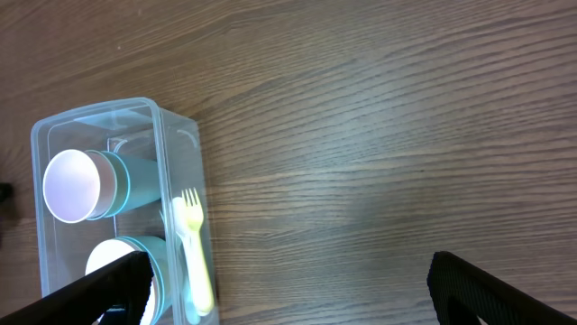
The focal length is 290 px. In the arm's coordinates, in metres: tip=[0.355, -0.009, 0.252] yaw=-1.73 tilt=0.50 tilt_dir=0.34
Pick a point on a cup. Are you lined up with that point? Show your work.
Cup: pixel (78, 185)
Spot straight below the gripper: (343, 193)
Offset right in the picture ≈ -0.257 m
Offset up in the picture ≈ 0.009 m
Picture right, in the arm's axes = (cos(yaw), sin(yaw)) = (cos(-1.73), sin(-1.73)) = (-0.159, -0.987)
Picture up, in the arm's axes = (-sin(yaw), cos(yaw)) = (0.987, -0.159)
Move = offset right × picture right + offset up × picture up = -0.257 × (-0.159, -0.987) + 0.009 × (0.987, -0.159) = (0.050, 0.252) m
Goal = tip + move = (0.355, -0.009) + (0.050, 0.252) = (0.405, 0.243) m
Length of the move = √(0.050² + 0.252²) = 0.257 m
Lined up (within 0.02 m)? 0.257 ≥ 0.02, so no
